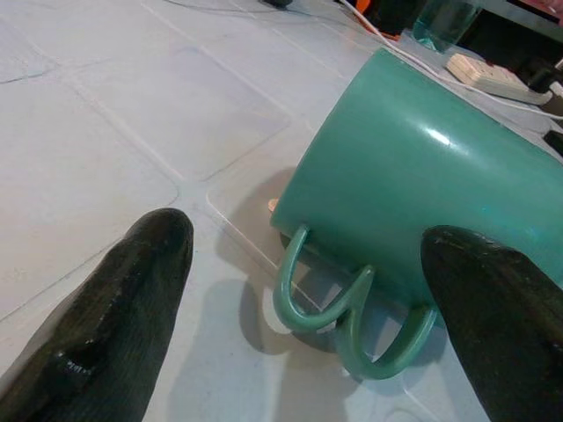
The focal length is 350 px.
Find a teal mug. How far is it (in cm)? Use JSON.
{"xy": [405, 160], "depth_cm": 10.9}
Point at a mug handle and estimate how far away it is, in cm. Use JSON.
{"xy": [345, 309], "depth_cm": 11.7}
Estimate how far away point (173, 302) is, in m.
0.085
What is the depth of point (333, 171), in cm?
11.2
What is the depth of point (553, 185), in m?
0.110
